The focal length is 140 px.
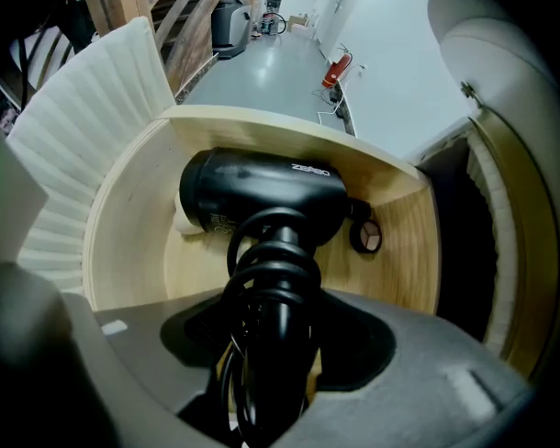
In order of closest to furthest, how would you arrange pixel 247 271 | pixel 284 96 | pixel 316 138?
1. pixel 247 271
2. pixel 316 138
3. pixel 284 96

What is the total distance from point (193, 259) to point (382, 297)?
25.9cm

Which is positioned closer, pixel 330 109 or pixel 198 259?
pixel 198 259

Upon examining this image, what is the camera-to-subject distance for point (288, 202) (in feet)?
0.281

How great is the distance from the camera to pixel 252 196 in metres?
0.083

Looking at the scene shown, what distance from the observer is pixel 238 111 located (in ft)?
0.261

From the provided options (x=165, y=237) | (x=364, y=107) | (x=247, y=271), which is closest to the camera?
(x=247, y=271)

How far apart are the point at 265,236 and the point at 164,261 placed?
0.155 meters

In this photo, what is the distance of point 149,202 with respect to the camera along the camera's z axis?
0.343 ft

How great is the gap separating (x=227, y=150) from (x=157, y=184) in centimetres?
8.5

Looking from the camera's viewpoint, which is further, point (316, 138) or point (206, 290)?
point (206, 290)

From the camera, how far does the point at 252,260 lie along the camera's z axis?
0.078 m

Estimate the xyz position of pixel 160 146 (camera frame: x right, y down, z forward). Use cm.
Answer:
(-10.1, -6.5, 8.4)

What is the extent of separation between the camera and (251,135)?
94mm

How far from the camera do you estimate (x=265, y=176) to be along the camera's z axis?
84mm

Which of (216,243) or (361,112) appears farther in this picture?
(361,112)

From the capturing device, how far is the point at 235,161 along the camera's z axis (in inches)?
3.32

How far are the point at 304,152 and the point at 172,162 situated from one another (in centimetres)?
12.7

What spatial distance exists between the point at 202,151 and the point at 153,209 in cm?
8.8

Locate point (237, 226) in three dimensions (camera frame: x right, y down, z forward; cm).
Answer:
(-3.0, 0.2, 9.4)

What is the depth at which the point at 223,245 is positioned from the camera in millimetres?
162

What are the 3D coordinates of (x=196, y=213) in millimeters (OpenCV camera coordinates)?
(-59, -7, 87)

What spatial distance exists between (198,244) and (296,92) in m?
1.505
